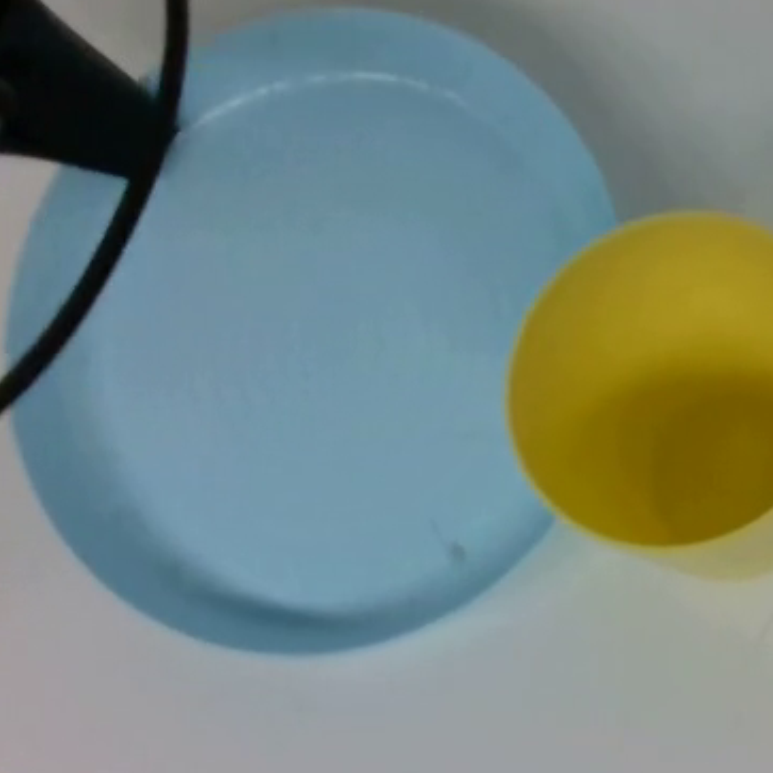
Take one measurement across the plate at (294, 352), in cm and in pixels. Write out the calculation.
Physical size ≈ 19.9 cm
Opposite edges: (198, 638), (489, 52)
Size in pixels = √((489 − 198)² + (638 − 52)²) = 654 px
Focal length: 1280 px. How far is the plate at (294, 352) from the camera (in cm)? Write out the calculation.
Distance = focal length × physical size ÷ size in pixels = 1280 × 19.9 ÷ 654 = 38.9 cm
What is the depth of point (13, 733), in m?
0.41
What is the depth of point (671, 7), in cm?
39.9
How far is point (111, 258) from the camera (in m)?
0.43
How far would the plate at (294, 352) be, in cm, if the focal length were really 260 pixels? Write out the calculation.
Distance = focal length × physical size ÷ size in pixels = 260 × 19.9 ÷ 654 = 7.9 cm
